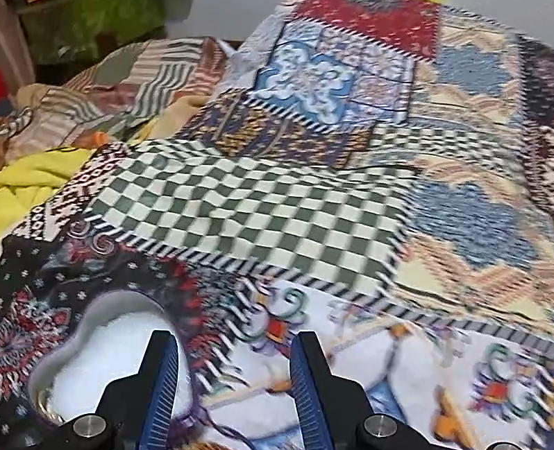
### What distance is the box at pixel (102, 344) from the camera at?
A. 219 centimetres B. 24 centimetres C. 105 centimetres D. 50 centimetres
B

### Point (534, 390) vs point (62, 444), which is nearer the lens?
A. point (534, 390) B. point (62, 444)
B

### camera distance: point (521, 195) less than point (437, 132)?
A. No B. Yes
B

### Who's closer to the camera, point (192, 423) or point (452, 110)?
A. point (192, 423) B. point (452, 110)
A

